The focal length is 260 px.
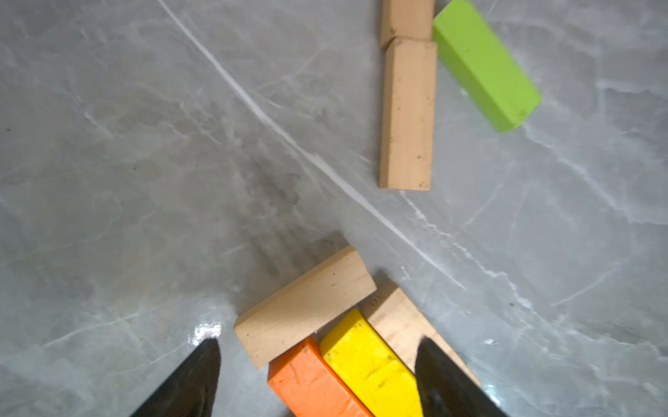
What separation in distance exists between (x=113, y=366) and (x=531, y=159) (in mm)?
271

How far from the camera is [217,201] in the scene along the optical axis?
142mm

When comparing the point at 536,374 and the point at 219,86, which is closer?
the point at 219,86

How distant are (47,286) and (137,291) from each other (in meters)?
0.044

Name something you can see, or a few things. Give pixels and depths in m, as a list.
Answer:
- orange block (320, 398): 0.142 m
- yellow block (369, 373): 0.146 m

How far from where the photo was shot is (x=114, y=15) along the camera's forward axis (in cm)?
13.0

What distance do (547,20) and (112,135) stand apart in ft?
0.876

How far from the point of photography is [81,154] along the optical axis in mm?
129

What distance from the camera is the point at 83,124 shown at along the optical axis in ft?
0.421

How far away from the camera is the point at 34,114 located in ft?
0.407

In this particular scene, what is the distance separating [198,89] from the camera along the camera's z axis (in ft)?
0.454

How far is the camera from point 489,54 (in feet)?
0.508

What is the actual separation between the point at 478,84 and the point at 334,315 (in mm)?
147

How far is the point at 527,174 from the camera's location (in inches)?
6.94

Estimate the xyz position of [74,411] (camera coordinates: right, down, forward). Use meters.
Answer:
(-0.139, 0.102, 0.132)

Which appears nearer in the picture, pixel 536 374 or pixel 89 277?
pixel 89 277

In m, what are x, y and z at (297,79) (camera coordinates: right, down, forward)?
(-0.021, -0.069, 0.148)
